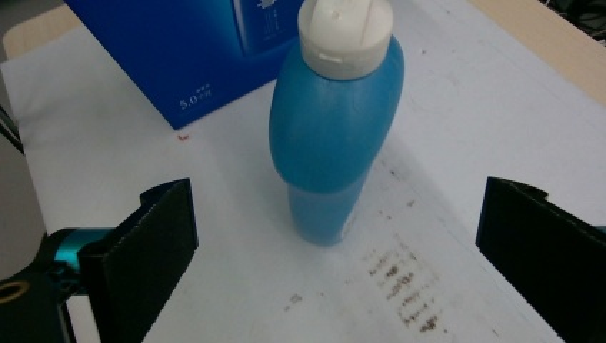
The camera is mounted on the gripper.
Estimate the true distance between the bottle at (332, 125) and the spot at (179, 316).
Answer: My estimate is 8.5 inches.
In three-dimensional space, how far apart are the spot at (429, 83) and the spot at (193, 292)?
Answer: That's roughly 11.7 inches.
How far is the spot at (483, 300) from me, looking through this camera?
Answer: It's about 9.3 inches away.
